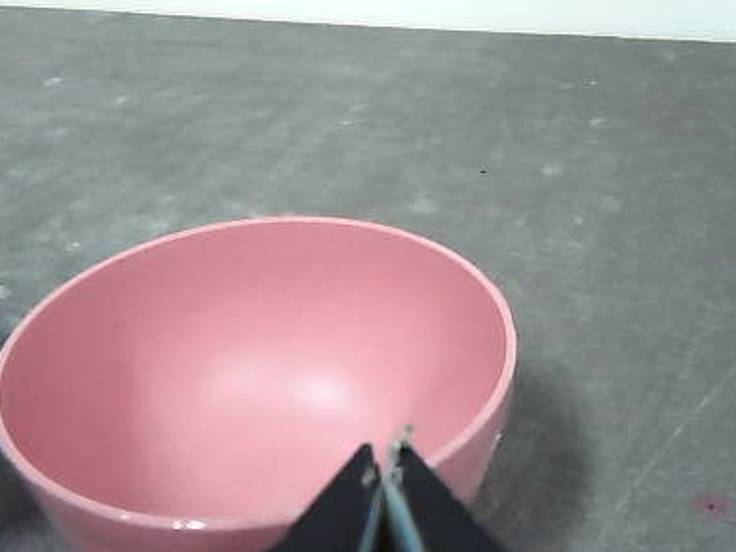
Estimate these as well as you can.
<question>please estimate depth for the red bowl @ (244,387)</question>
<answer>About 31.9 cm from the camera.</answer>
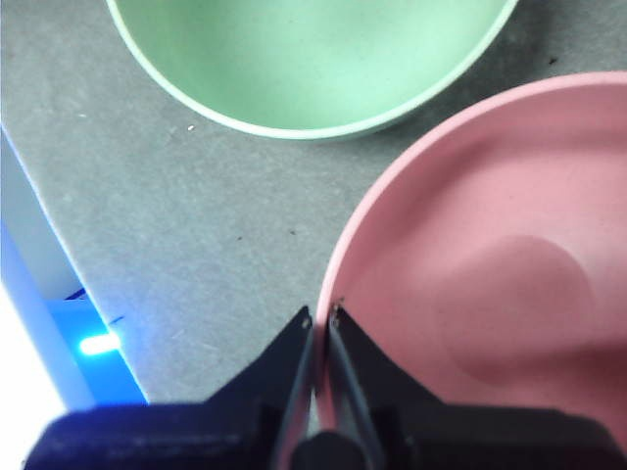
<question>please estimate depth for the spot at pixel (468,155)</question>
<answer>About 14.1 cm from the camera.</answer>
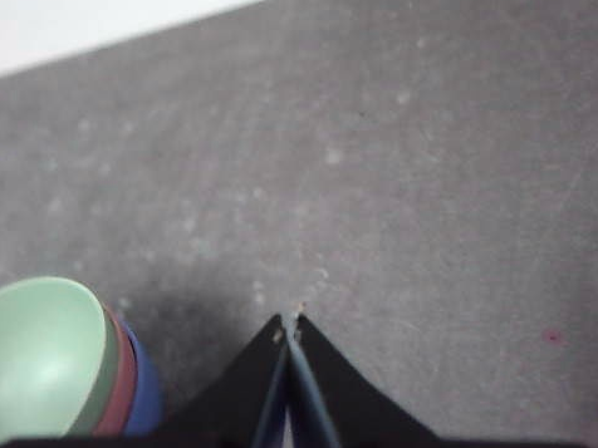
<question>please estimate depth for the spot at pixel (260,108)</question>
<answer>About 60.2 cm from the camera.</answer>
